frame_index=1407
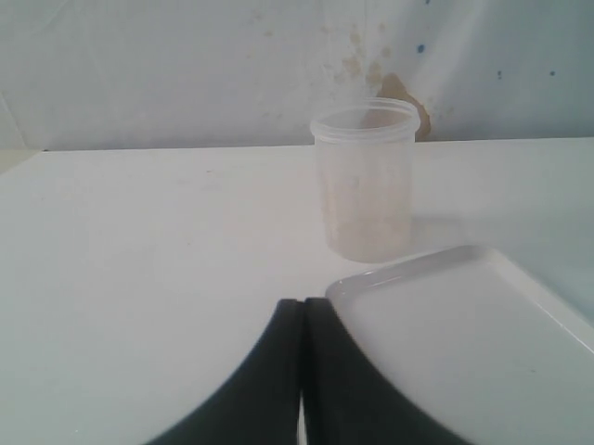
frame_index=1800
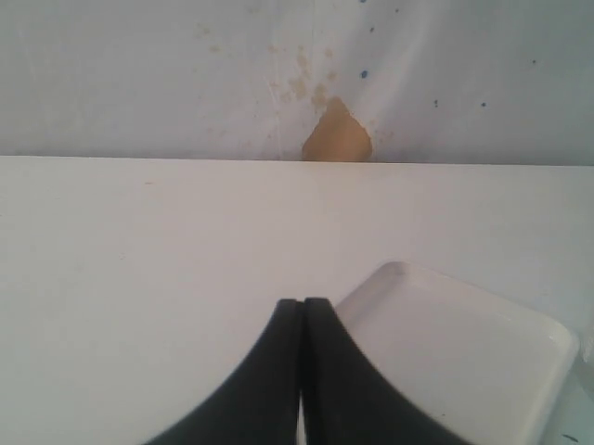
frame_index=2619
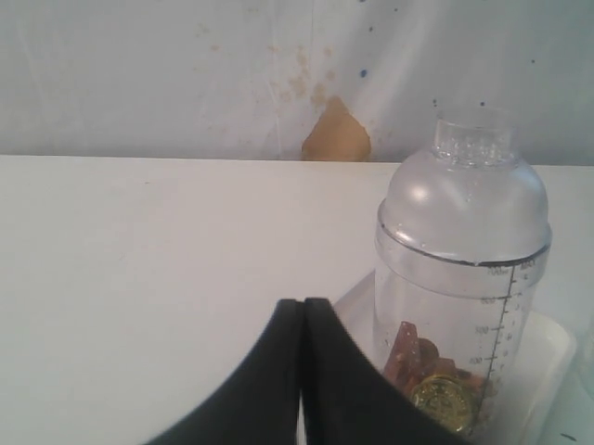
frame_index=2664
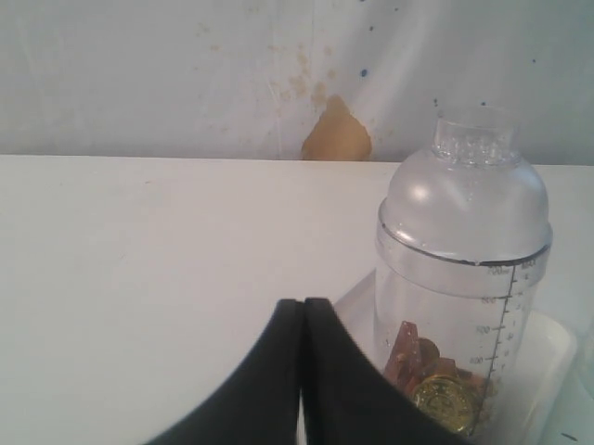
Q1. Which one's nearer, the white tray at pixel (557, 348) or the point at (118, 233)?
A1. white tray at pixel (557, 348)

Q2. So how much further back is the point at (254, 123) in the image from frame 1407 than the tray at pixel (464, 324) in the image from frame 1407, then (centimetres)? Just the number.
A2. 37.3

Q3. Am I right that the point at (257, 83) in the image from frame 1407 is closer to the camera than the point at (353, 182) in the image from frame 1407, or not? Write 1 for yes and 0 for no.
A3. 0

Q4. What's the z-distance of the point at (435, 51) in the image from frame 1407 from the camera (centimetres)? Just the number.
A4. 65.1

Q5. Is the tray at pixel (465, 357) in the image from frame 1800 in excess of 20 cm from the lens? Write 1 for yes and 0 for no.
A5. 1

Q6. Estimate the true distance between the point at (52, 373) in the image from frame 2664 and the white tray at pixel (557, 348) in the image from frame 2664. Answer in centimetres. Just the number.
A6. 40.1

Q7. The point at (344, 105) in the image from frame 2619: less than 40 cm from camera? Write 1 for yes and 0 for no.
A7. 0

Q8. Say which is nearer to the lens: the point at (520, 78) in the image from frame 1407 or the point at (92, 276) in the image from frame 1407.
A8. point at (92, 276) in the image from frame 1407

